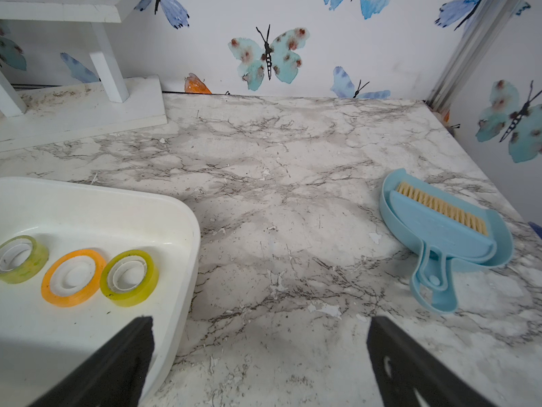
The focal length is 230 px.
Question: How far does the camera sit from the storage box at pixel x=192, y=226?
Answer: 195 mm

Question: How far does the camera sit from pixel x=79, y=357?
Answer: 180 mm

Question: How far does the camera sit from pixel x=262, y=385?
Answer: 187 mm

Question: How far does the camera sit from pixel x=137, y=26?
Answer: 386 mm

Question: How far does the camera sit from pixel x=122, y=297?
Answer: 195 mm

Question: How far does the camera sit from pixel x=279, y=326?
Answer: 214 mm

